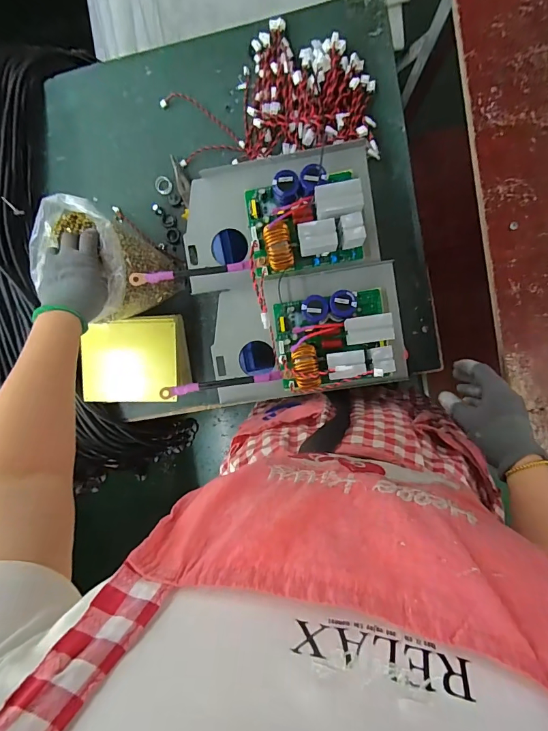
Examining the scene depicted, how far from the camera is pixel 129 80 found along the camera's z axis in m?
0.635

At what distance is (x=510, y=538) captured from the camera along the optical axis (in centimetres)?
25.1

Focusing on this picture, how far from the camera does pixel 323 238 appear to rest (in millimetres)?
475

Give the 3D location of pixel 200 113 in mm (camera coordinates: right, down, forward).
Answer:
(-120, -409, 628)

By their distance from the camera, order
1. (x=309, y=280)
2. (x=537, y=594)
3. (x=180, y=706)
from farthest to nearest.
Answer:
(x=309, y=280) → (x=537, y=594) → (x=180, y=706)

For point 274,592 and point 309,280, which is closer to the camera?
point 274,592

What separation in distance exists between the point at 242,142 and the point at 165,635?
66.1cm

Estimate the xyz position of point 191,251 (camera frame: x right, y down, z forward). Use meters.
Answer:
(-0.122, -0.168, 0.569)

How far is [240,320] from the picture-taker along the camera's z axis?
1.848 feet

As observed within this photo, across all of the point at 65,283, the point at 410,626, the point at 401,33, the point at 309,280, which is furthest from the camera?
the point at 401,33

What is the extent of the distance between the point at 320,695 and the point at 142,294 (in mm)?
529

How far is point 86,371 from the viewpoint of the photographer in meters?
0.642

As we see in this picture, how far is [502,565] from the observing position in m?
0.216

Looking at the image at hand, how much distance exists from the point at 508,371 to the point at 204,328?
471 mm

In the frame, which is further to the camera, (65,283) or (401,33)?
(401,33)

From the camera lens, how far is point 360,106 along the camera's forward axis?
23.57 inches

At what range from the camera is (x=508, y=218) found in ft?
1.763

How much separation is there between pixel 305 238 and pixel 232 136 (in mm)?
282

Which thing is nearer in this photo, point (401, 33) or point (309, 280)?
point (309, 280)

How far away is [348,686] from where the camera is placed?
0.539ft

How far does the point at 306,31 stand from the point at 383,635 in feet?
2.513

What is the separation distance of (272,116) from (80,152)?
0.331 meters

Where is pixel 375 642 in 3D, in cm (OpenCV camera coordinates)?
(4.8, 12.9, 18.1)
